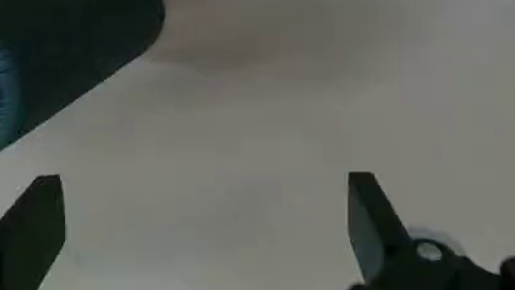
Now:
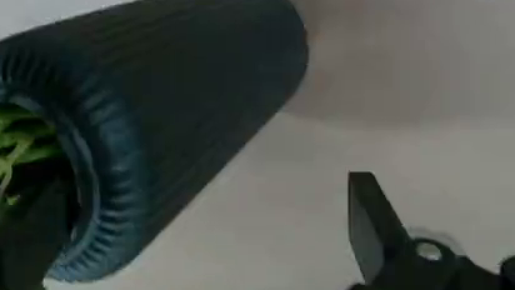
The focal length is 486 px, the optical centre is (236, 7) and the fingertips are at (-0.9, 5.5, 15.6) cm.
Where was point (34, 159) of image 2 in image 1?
out of view
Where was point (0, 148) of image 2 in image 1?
out of view
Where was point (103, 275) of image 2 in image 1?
out of view
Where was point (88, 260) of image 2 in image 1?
out of view
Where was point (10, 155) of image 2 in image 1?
out of view
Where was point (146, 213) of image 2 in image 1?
[21, 110]
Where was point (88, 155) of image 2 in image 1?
out of view
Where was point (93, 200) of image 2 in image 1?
out of view
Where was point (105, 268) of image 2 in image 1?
out of view
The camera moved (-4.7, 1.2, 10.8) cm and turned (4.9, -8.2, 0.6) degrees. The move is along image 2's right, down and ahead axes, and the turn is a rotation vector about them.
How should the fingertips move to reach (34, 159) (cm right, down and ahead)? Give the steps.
In image 1: out of view, so can't triangulate
Depth by eye ≈ 15.4 cm
Right of the camera = (x - centre x) × depth / focal length = (34 - 236) × 15.4 / 486 = -6.4 cm
Down from the camera = (y - centre y) × depth / focal length = (159 - 7) × 15.4 / 486 = 4.8 cm
Offset = (right, down, depth) - fingertips = (-6.4, 4.8, 15.4) - (-0.9, 5.5, 15.6) = (-5.5, -0.7, -0.2) cm
Between the fingers? no
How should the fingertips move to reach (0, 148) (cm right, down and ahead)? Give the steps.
In image 1: out of view, so can't triangulate
Depth by eye ≈ 15.1 cm
Right of the camera = (x - centre x) × depth / focal length = (0 - 236) × 15.1 / 486 = -7.3 cm
Down from the camera = (y - centre y) × depth / focal length = (148 - 7) × 15.1 / 486 = 4.4 cm
Offset = (right, down, depth) - fingertips = (-7.3, 4.4, 15.1) - (-0.9, 5.5, 15.6) = (-6.4, -1.1, -0.5) cm
Between the fingers? no
